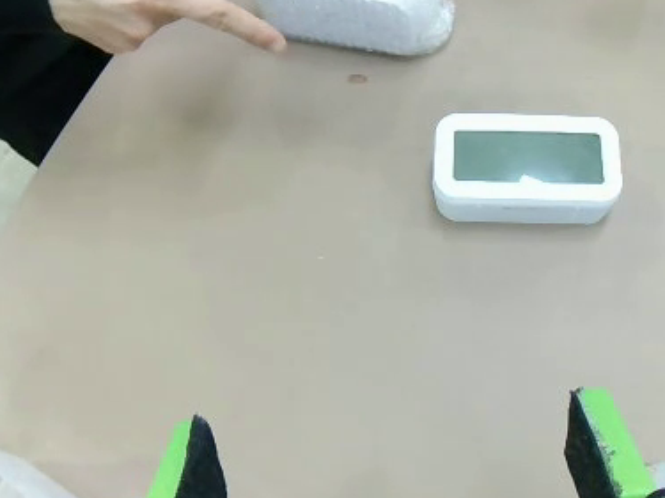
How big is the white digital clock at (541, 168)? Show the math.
Actual span ~ 13.6 cm
Edge pixels: (433, 168), (619, 168)
Span in the image = 619 - 433 = 186 px
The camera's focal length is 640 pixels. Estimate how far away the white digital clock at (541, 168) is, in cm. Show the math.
Depth = focal length * actual span / span in the image = 640 * 13.6 / 186 = 46.8 cm
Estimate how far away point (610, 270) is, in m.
0.458
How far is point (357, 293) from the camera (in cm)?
47.7
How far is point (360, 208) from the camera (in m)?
0.499
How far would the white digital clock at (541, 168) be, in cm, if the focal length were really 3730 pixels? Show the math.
Depth = focal length * actual span / span in the image = 3730 * 13.6 / 186 = 272.7 cm
